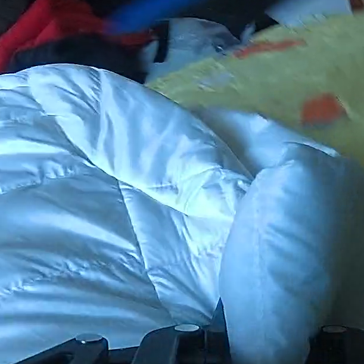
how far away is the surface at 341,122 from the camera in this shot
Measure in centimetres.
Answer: 37.8
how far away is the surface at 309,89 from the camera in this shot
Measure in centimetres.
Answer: 48.7
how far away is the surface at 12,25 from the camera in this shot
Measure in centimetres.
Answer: 167.2
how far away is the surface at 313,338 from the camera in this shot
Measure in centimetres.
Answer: 9.8
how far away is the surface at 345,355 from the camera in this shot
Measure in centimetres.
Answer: 8.3
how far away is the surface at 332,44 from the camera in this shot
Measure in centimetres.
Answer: 63.6
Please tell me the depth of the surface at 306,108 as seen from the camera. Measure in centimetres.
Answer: 43.7
